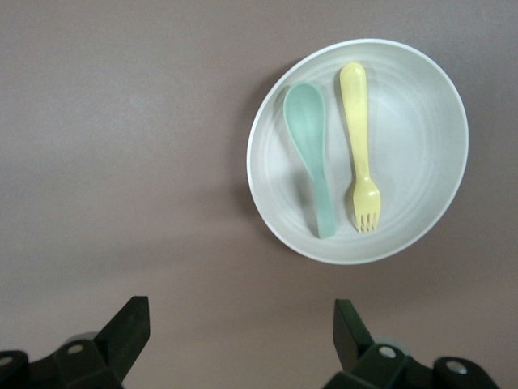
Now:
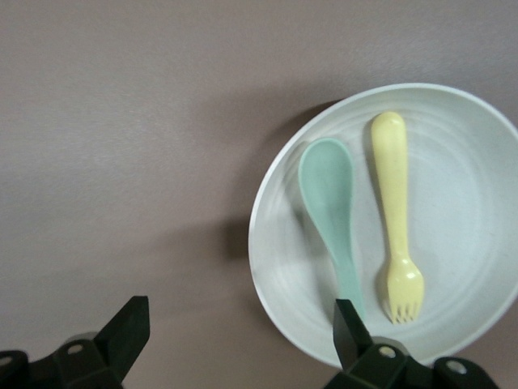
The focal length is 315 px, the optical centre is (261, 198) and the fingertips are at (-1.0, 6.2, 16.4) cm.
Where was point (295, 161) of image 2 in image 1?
[281, 102]
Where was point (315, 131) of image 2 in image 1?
[295, 77]
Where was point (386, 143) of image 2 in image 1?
[351, 87]
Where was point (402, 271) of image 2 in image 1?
[365, 190]
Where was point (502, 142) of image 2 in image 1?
[439, 86]
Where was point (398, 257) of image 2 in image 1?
[361, 178]
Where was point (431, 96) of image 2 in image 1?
[385, 50]
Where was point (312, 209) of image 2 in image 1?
[295, 139]
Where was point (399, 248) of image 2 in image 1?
[362, 171]
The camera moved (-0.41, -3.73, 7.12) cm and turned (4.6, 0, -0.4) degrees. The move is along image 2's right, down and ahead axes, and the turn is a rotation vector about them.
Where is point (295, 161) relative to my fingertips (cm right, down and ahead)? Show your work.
Same point in image 1: (281, 102)
Lens distortion: small
Without the rotation = (281, 102) rotated by (-4.6, 0, 0.4) degrees = (281, 129)
Parallax in y = 129 - 161 = -32 px
Pixels from centre = 129 - 198 = -69 px
Depth = (focal length * move down - pixels from centre * move ahead) / parallax = (315 * (-3.73) - (-69) * 7.12) / (-32) = (-1174.95 - (-491.28)) / (-32) = -683.67 / (-32) = 21.4 cm
Right of the camera = (x - centre x) * depth / focal length = (295 - 261) * 21.4 / 315 = 2.3 cm
Down from the camera = (y - centre y) * depth / focal length = (161 - 198) * 21.4 / 315 = -2.5 cm
Offset = (right, down, depth) - fingertips = (2.3, -2.5, 21.4) - (-1.0, 6.2, 16.4) = (3.3, -8.7, 5.0) cm
Is that point where the fingertips would close? no
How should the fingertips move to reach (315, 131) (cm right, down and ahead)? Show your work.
Same point in image 1: (295, 77)
Lens distortion: small
Without the rotation = (295, 77) rotated by (-4.6, 0, 0.4) degrees = (295, 105)
Parallax in y = 105 - 131 = -26 px
Pixels from centre = 105 - 198 = -93 px
Depth = (focal length * move down - pixels from centre * move ahead) / parallax = (315 * (-3.73) - (-93) * 7.12) / (-26) = (-1174.95 - (-662.16)) / (-26) = -512.79 / (-26) = 19.7 cm
Right of the camera = (x - centre x) * depth / focal length = (315 - 261) * 19.7 / 315 = 3.4 cm
Down from the camera = (y - centre y) * depth / focal length = (131 - 198) * 19.7 / 315 = -4.2 cm
Offset = (right, down, depth) - fingertips = (3.4, -4.2, 19.7) - (-1.0, 6.2, 16.4) = (4.4, -10.4, 3.3) cm
Is that point where the fingertips would close? no
